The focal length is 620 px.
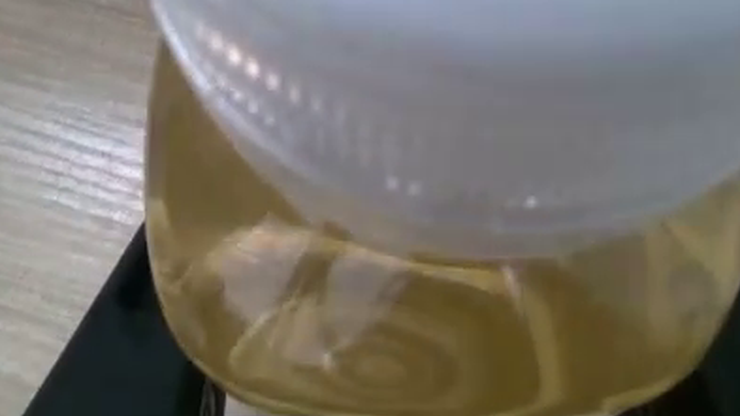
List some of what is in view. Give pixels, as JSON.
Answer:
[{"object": "bottle", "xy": [437, 309]}]

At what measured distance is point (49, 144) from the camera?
21.5 cm

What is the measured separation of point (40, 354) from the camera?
19.4 cm

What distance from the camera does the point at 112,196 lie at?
0.687 ft

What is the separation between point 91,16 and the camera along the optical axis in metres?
0.232

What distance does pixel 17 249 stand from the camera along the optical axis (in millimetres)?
204

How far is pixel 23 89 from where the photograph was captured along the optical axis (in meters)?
0.223

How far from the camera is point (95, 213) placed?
207 mm
